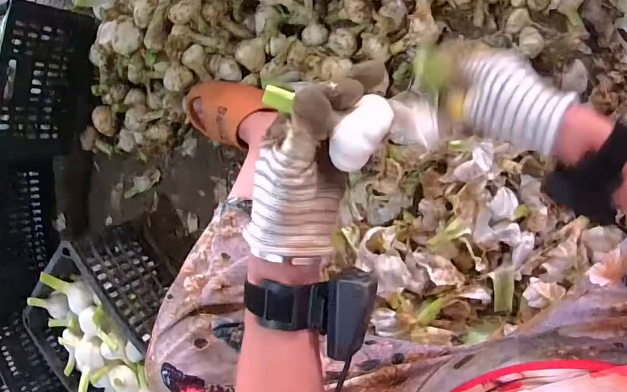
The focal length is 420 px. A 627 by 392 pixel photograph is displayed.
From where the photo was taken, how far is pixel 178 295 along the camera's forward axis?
1.509ft

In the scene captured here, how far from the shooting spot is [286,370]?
0.300 m

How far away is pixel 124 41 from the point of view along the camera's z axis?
60.9 centimetres

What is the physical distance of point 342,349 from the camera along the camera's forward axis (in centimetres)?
30.2

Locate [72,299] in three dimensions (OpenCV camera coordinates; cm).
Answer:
(-43.0, 17.2, 61.9)

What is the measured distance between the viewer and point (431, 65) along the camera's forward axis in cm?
33.2

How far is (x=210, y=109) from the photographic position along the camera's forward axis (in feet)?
2.165

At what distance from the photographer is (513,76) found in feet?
0.914

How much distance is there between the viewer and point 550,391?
198 millimetres

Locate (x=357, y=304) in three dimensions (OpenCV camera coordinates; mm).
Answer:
(30, 78, 292)

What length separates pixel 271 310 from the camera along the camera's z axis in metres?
0.302

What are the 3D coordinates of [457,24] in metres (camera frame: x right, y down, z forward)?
(0.207, -0.264, 0.564)
